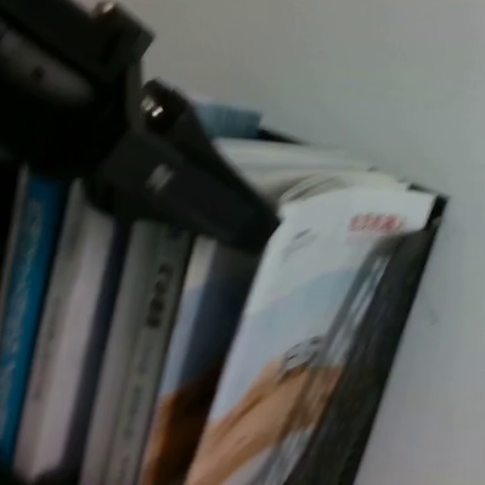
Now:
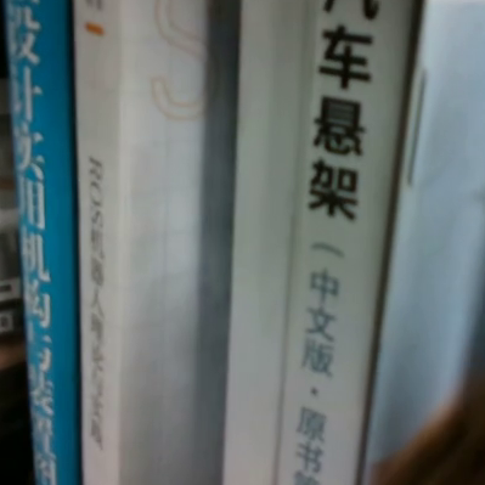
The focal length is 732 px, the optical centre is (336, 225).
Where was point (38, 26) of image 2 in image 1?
[39, 247]
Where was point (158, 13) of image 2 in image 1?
[93, 258]
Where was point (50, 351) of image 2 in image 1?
[15, 362]
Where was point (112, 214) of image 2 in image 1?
[63, 317]
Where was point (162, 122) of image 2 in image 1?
[87, 289]
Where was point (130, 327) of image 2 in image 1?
[61, 356]
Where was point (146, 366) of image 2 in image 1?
[62, 370]
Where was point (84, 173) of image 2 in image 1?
[51, 300]
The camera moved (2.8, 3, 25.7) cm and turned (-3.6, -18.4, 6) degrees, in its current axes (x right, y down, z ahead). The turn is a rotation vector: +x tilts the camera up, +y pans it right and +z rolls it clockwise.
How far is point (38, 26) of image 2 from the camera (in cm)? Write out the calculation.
Same point in image 1: (39, 247)
Lens distortion: small
Without the rotation = (39, 247) rotated by (3.6, 18.4, -6) degrees = (290, 218)
Parallax in x = 290 - 38 = 252 px
Pixels from centre = 290 - 336 = -46 px
Depth = (focal length * move right - pixels from centre * move ahead) / parallax = (732 * 2.8 - (-46) * 25.7) / 252 = (2049.6 - (-1182.2)) / 252 = 3231.8 / 252 = 12.8 cm
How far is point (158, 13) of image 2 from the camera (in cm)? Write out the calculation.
Same point in image 1: (93, 258)
Lens distortion: small
Without the rotation = (93, 258) rotated by (3.6, 18.4, -6) degrees = (338, 223)
Parallax in y = 223 - 13 = 210 px
Pixels from centre = 223 - 225 = -2 px
Depth = (focal length * move down - pixels from centre * move ahead) / parallax = (732 * 3 - (-2) * 25.7) / 210 = (2196 - (-51.4)) / 210 = 2247.4 / 210 = 10.7 cm
